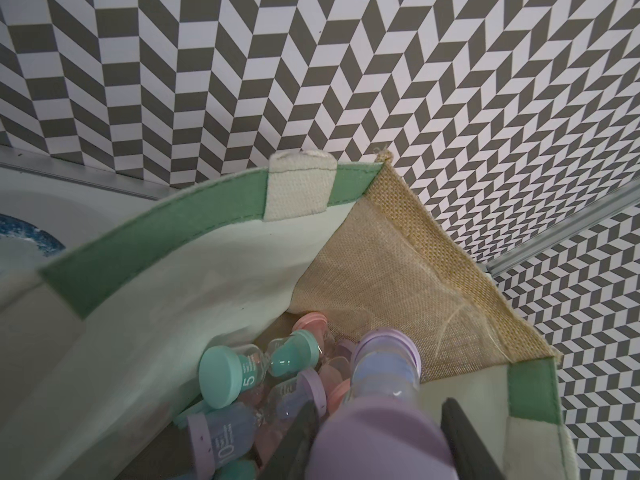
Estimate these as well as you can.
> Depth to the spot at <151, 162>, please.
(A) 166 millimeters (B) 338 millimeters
(B)
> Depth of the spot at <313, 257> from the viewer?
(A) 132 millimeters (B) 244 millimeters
(B)
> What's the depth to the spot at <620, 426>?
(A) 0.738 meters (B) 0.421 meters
(B)
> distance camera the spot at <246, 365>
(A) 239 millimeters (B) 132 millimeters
(A)
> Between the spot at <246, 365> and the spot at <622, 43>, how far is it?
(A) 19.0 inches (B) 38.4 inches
(A)
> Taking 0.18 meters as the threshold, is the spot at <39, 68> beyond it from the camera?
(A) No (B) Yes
(B)
